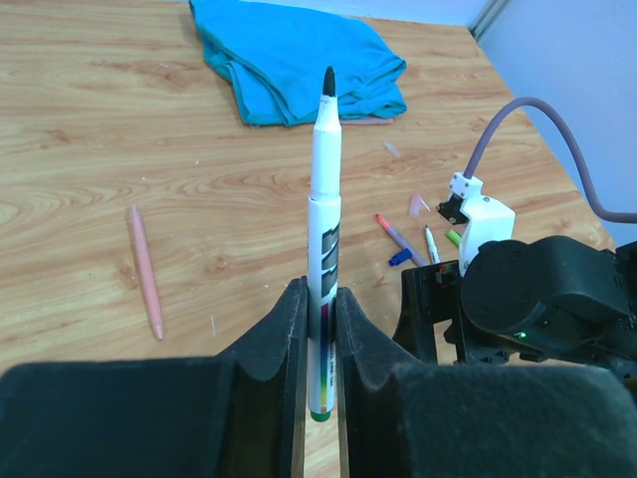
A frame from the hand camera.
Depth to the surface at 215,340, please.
38.4 cm
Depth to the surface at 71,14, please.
50.0 cm
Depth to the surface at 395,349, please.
8.5 cm
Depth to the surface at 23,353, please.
32.5 cm
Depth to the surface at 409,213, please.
55.2 cm
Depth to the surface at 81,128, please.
43.5 cm
